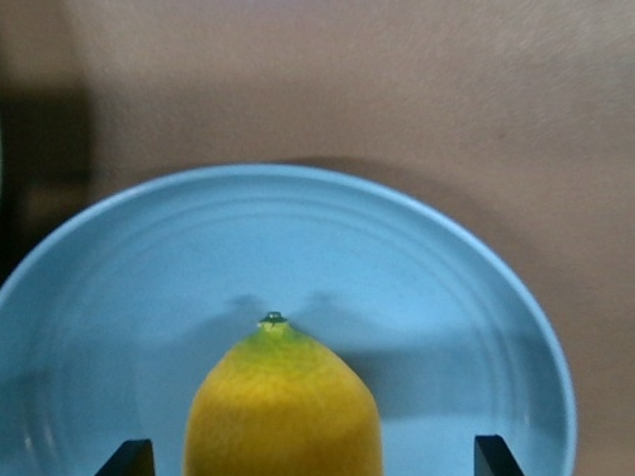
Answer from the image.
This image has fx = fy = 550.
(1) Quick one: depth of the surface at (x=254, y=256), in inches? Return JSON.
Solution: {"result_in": 6.9}
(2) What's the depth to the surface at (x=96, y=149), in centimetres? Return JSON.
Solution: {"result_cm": 17.6}
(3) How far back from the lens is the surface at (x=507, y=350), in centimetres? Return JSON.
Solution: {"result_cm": 17.4}
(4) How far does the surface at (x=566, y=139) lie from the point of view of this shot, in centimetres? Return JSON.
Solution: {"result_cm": 16.7}
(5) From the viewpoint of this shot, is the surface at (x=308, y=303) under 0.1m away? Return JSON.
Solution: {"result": false}
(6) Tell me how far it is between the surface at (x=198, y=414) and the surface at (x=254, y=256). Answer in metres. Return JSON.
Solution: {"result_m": 0.051}
